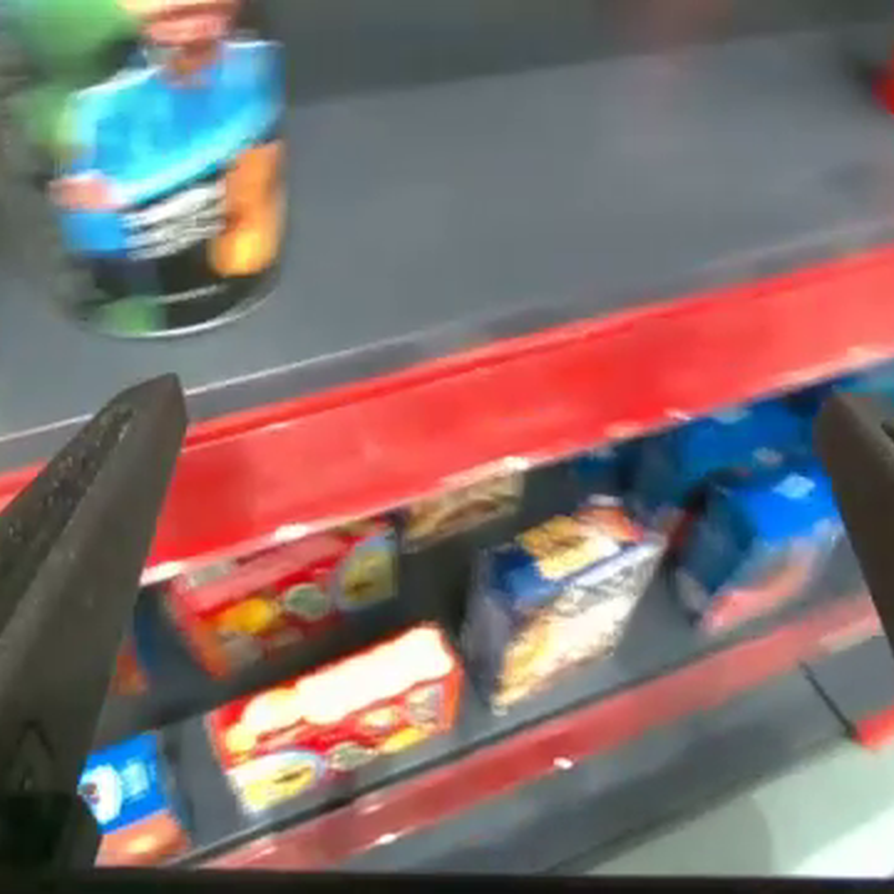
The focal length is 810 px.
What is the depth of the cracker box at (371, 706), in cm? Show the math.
Actual size ≈ 14.4 cm
Edge pixels: (224, 766), (458, 671)
Size in the image = sqrt((458 - 224)^2 + (766 - 671)^2) = 253 px
Distance from the camera = focal length * actual size / size in the image = 810 * 14.4 / 253 = 46.1 cm
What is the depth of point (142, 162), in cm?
18.3
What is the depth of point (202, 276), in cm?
21.2
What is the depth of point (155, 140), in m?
0.180
